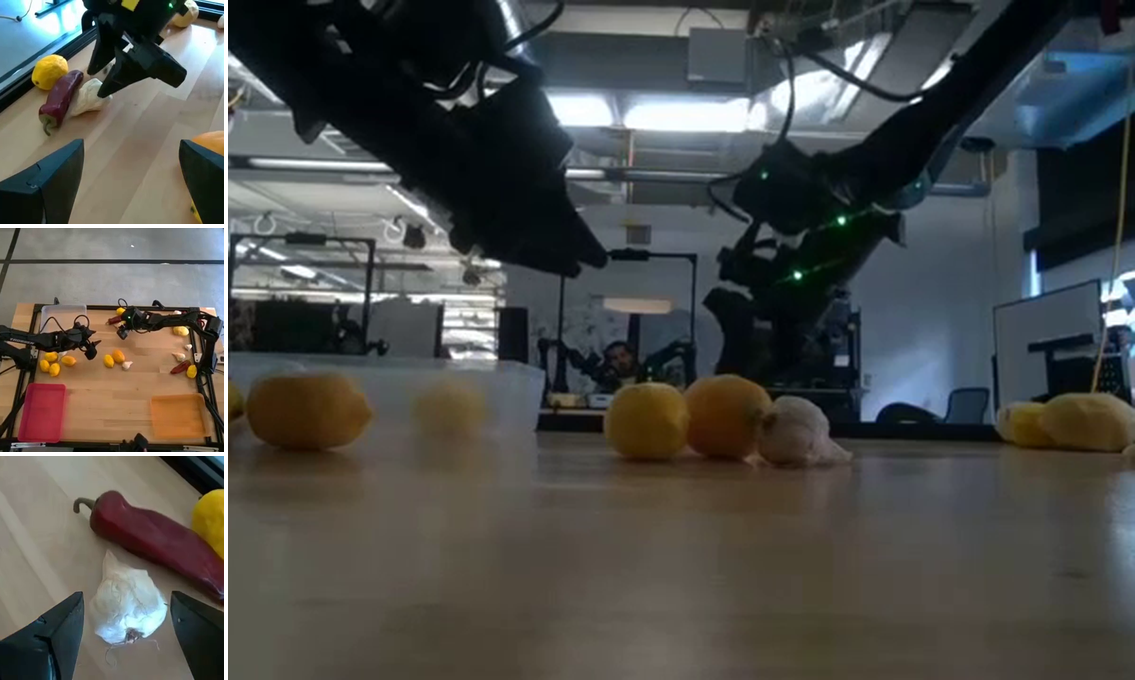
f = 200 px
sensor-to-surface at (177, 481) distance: 190 mm
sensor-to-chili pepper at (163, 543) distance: 135 mm
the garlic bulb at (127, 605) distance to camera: 110 mm
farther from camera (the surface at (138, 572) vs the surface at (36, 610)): The surface at (36, 610)
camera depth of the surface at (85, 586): 156 mm
